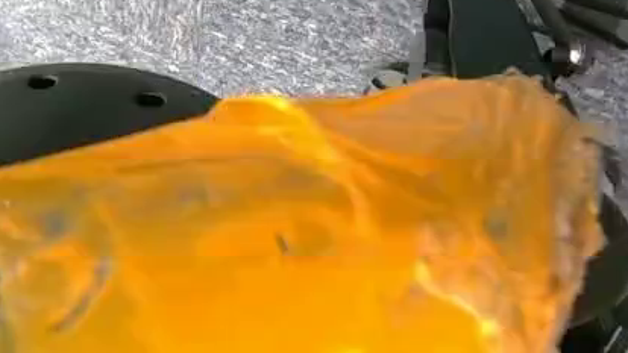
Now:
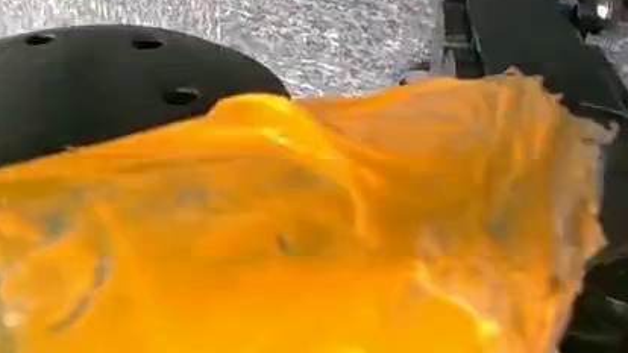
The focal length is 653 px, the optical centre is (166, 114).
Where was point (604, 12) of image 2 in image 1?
[576, 58]
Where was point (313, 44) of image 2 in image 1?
[291, 32]
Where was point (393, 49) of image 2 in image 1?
[369, 46]
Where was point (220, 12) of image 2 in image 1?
out of view
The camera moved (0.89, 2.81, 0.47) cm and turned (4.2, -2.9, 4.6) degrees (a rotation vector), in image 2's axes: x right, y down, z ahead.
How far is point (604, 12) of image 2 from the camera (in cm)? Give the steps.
Match in image 1: (576, 58)
Lens distortion: too large to triangulate
Depth by eye ≈ 31.8 cm
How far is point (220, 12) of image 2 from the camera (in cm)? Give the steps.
Match in image 1: out of view, so can't triangulate
Depth by eye ≈ 85.2 cm
